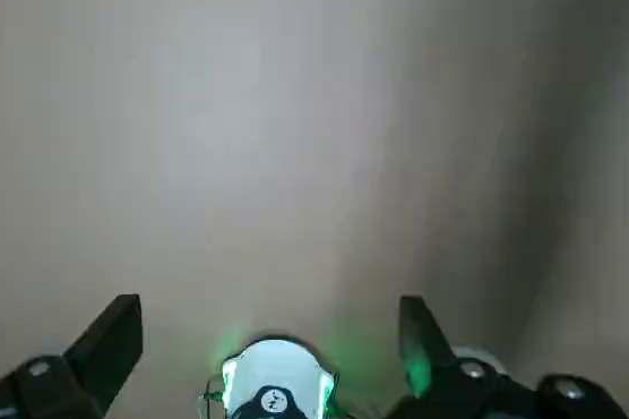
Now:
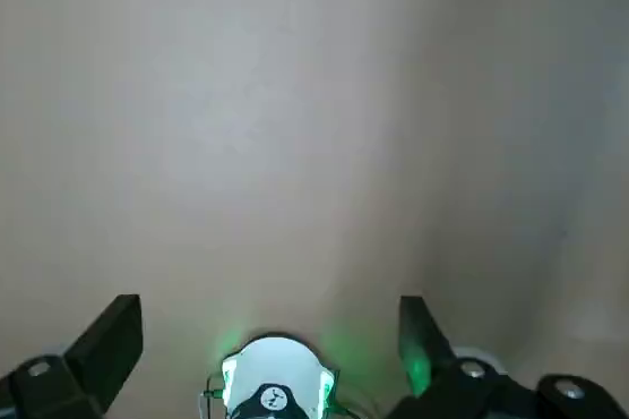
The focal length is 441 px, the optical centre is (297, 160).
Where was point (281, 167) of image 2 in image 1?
[281, 168]
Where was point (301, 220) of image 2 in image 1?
[301, 221]
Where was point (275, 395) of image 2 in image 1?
[275, 398]
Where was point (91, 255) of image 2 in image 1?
[90, 257]
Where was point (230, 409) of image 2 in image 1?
[230, 411]
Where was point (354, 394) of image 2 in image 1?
[354, 397]
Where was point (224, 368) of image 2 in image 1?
[224, 371]
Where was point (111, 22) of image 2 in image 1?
[112, 23]
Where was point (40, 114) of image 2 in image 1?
[40, 116]
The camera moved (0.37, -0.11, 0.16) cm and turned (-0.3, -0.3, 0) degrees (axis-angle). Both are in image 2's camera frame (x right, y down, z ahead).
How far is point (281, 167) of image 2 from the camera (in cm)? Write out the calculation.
Match in image 1: (281, 168)
Lens distortion: small
Without the rotation = (281, 168) rotated by (0.3, 0.3, 0) degrees = (283, 166)
Disparity in x = 283 - 281 = 2 px, too small to triangulate
Depth ≈ 62.2 cm
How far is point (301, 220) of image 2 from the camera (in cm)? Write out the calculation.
Match in image 1: (301, 221)
Lens distortion: small
Without the rotation = (301, 221) rotated by (0.3, 0.3, 0) degrees = (303, 219)
Disparity in x = 303 - 301 = 2 px, too small to triangulate
Depth ≈ 64.8 cm
